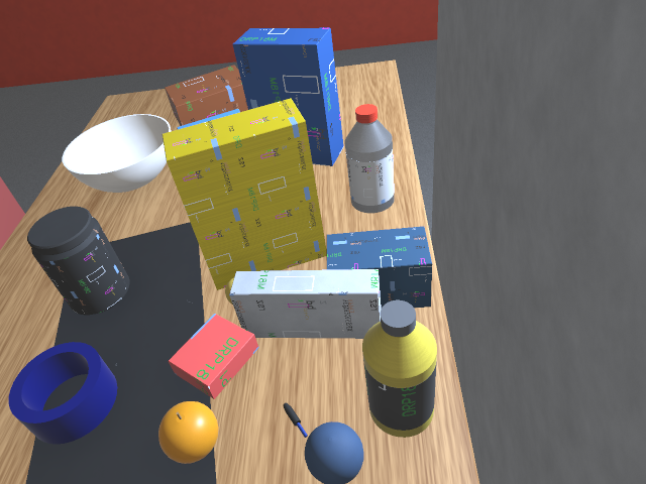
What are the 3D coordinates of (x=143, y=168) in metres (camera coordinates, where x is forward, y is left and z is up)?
(0.847, 0.303, 0.124)

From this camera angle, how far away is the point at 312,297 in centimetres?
57.1

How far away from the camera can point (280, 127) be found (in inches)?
22.65

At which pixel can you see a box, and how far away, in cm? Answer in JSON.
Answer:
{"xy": [307, 303], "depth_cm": 57.8}

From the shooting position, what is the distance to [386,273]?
23.53 inches

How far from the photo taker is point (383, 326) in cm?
44.1

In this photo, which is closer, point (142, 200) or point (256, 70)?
point (256, 70)

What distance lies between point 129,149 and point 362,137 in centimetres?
51.3

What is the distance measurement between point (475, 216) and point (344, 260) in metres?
0.361

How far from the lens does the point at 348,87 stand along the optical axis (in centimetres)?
109.7

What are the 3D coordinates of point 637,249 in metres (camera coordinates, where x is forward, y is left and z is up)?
(0.353, -0.211, -0.005)

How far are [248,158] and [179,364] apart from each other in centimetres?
25.2

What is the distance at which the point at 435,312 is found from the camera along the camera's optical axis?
2.073 feet

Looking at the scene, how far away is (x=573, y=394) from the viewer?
0.489m

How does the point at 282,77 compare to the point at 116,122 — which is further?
the point at 116,122

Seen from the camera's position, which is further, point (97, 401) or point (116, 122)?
point (116, 122)

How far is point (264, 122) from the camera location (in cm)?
58.8

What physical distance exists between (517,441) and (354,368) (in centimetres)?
29.2

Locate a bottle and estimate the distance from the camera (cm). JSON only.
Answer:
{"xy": [400, 371], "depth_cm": 44.6}
